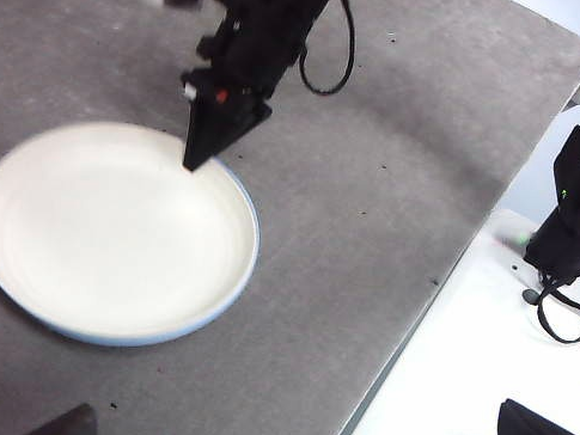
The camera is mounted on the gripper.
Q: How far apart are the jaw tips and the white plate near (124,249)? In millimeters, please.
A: 389
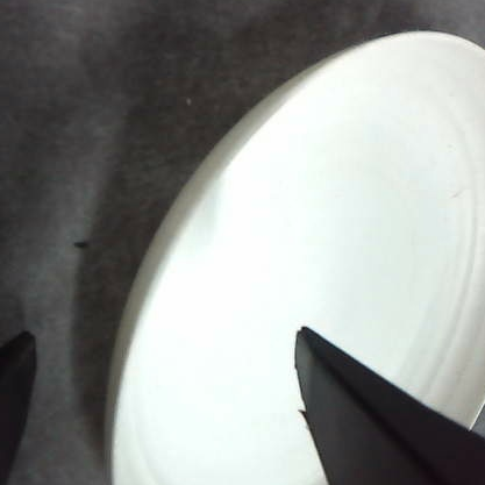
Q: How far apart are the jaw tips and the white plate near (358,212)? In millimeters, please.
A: 107
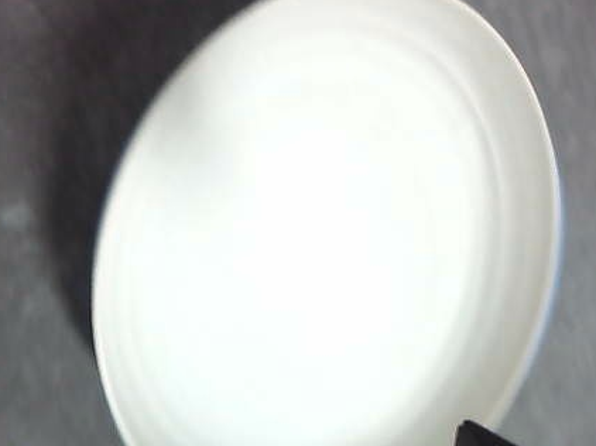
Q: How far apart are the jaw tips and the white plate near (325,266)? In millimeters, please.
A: 139
